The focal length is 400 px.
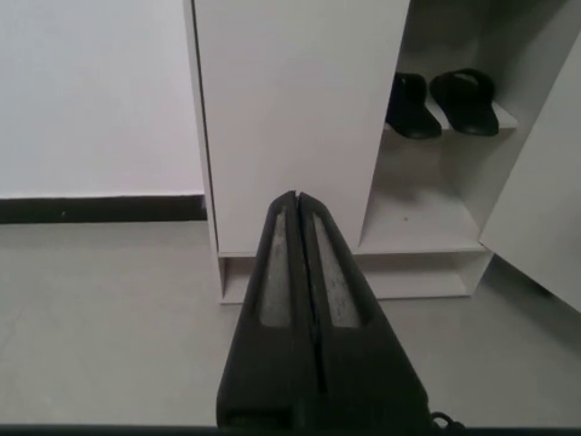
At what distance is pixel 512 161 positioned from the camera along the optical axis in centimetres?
63.6

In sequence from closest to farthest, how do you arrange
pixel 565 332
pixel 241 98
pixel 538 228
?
pixel 241 98
pixel 538 228
pixel 565 332

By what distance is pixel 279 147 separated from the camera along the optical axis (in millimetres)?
530

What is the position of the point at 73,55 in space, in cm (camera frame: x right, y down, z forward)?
(-38.2, -28.6, 67.2)

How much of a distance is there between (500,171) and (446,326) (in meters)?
0.29

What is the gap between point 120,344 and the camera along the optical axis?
26.14 inches

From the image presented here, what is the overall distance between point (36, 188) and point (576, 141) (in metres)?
0.97

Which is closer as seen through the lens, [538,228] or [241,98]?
[241,98]

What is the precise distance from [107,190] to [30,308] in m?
0.28

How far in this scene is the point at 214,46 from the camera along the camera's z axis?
43.5 centimetres

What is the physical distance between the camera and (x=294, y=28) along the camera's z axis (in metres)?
0.44

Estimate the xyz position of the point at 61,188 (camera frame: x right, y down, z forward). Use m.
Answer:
(-0.501, -0.065, 0.832)

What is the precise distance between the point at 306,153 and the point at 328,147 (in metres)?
0.03

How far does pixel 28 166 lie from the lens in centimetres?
79.3

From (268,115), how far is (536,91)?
38.6 cm

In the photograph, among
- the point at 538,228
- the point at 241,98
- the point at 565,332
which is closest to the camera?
the point at 241,98

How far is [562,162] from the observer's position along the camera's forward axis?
1.824ft

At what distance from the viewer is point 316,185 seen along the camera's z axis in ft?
1.90

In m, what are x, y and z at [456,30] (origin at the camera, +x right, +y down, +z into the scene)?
(0.290, -0.328, 0.716)

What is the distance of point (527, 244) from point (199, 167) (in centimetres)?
61.2

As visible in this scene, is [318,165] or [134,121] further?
[134,121]

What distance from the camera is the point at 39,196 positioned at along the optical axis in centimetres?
83.7

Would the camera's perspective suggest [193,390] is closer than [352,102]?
No
